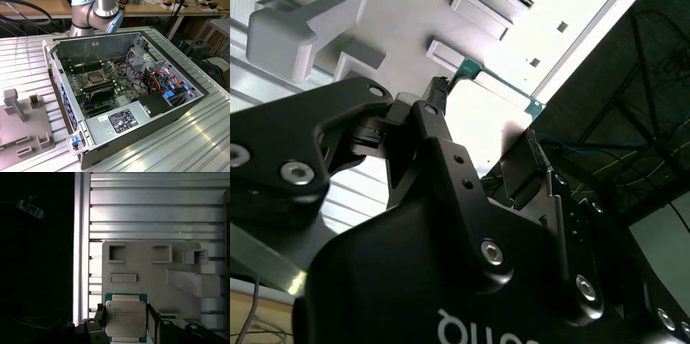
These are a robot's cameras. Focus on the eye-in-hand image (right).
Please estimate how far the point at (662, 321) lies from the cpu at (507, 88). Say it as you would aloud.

Eleven centimetres

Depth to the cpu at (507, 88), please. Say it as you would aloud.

Fourteen centimetres

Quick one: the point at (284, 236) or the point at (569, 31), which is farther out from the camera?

The point at (569, 31)

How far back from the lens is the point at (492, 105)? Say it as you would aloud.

Fourteen centimetres

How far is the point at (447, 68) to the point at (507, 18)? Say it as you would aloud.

Seven centimetres

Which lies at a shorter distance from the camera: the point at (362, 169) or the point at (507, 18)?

The point at (507, 18)

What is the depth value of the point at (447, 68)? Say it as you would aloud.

Twenty-eight centimetres

